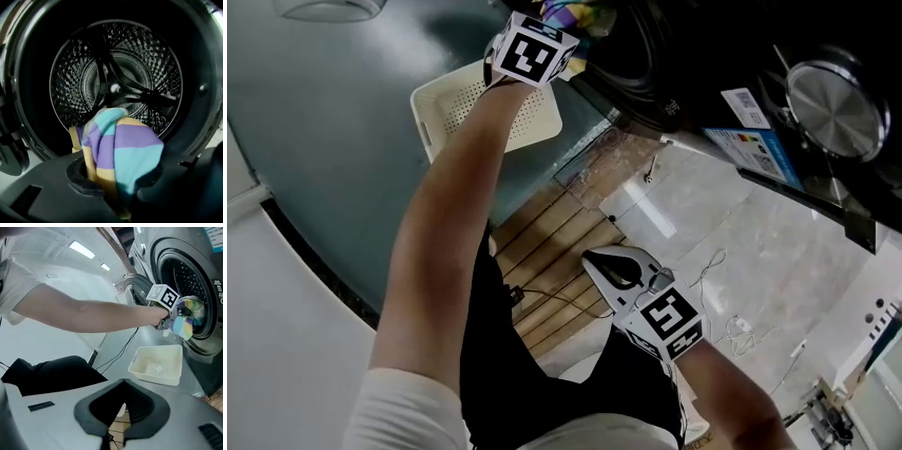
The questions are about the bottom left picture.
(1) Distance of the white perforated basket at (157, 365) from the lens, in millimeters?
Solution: Looks like 578 mm.
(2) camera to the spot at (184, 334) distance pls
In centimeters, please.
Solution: The depth is 23.7 cm.
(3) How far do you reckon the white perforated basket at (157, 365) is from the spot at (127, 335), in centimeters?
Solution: Straight line: 83.2 cm.
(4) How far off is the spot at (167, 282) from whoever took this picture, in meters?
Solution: Around 0.320 m.
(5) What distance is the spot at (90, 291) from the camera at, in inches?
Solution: Roughly 91.5 in.
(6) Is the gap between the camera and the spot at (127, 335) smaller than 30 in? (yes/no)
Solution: no
